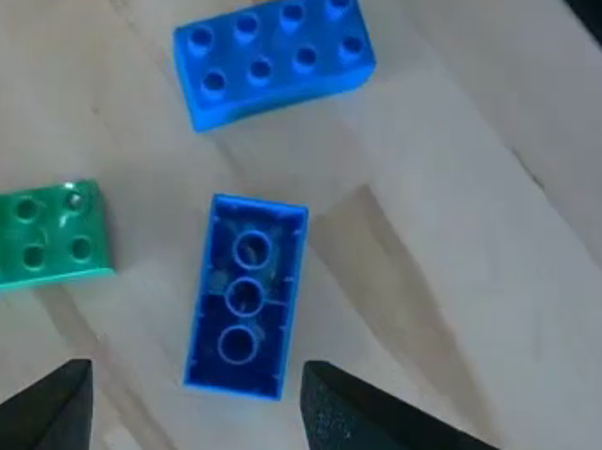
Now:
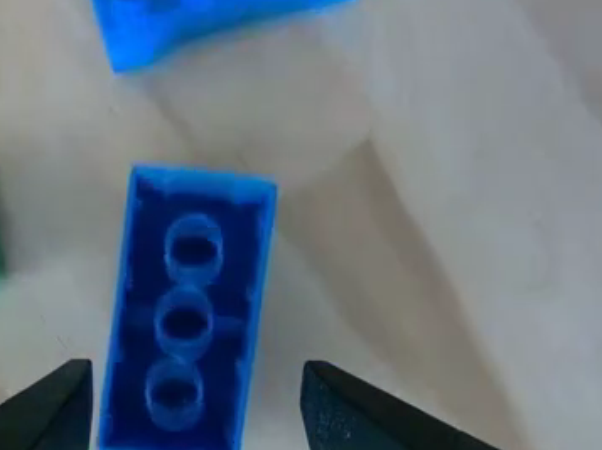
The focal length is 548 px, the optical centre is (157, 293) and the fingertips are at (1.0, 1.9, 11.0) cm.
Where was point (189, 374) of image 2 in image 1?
[248, 333]
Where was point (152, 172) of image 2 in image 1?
[225, 197]
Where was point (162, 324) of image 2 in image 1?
[230, 299]
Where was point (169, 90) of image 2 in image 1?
[231, 145]
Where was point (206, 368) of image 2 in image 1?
[260, 329]
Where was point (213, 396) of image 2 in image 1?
[264, 348]
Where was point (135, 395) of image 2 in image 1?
[211, 347]
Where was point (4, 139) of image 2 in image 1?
[117, 175]
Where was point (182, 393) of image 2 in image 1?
[243, 347]
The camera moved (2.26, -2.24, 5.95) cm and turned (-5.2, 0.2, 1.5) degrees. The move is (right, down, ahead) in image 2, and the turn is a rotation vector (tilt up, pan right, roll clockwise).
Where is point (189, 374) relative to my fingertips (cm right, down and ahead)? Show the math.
Match in image 1: (248, 333)
Lens distortion: small
With the camera's turn undone = (248, 333) rotated by (5.2, -0.2, -1.5) degrees = (246, 281)
Shift in y = 281 - 374 = -93 px
Pixels from centre = 281 - 293 = -12 px
Depth = (focal length × move down - pixels from centre × move ahead) / shift = (548 × (-2.24) - (-12) × 5.95) / (-93) = (-1227.52 - (-71.4)) / (-93) = -1156.12 / (-93) = 12.4 cm
Right of the camera = (x - centre x) × depth / focal length = (189 - 157) × 12.4 / 548 = 0.7 cm
Down from the camera = (y - centre y) × depth / focal length = (374 - 293) × 12.4 / 548 = 1.8 cm
From the fingertips = (right, down, depth) - fingertips = (0.7, 1.8, 12.4) - (1.0, 1.9, 11.0) = (-0.3, -0.1, 1.4) cm
Between the fingers? maybe
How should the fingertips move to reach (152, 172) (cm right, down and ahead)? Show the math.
Match in image 1: (225, 197)
Lens distortion: small
With the camera's turn undone = (225, 197) rotated by (5.2, -0.2, -1.5) degrees = (221, 143)
Shift in x = 221 - 152 = 69 px
Pixels from centre = 221 - 157 = 64 px
Depth = (focal length × move right - pixels from centre × move ahead) / shift = (548 × 2.26 - 64 × 5.95) / 69 = (1238.48 - 380.8) / 69 = 857.68 / 69 = 12.4 cm
Right of the camera = (x - centre x) × depth / focal length = (152 - 157) × 12.4 / 548 = -0.1 cm
Down from the camera = (y - centre y) × depth / focal length = (172 - 293) × 12.4 / 548 = -2.7 cm
From the fingertips = (right, down, depth) - fingertips = (-0.1, -2.7, 12.4) - (1.0, 1.9, 11.0) = (-1.1, -4.6, 1.4) cm
Between the fingers? no
